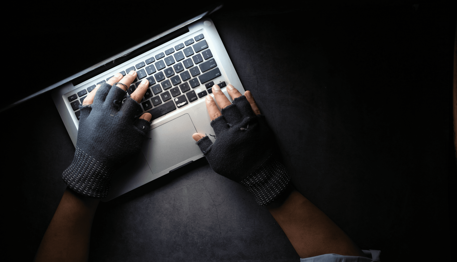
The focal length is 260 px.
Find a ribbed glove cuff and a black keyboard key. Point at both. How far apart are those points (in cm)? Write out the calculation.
Ribbed glove cuff: at (88, 176), depth: about 46.5 cm
Black keyboard key: at (162, 110), depth: about 47.5 cm
Gap across the image: about 17.8 cm
Depth gap = 47.5 - 46.5 = 1.0 cm
Distance = sqrt(gap across the image^2 + depth gap^2) = sqrt(17.8^2 + 1.0^2) = 17.8 cm
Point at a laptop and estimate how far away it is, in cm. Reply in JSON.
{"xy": [164, 97], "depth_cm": 47.5}
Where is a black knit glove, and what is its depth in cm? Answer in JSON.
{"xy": [104, 140], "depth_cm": 46.6}
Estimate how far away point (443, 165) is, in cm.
53.0
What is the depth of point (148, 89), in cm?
47.8
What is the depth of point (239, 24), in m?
0.52
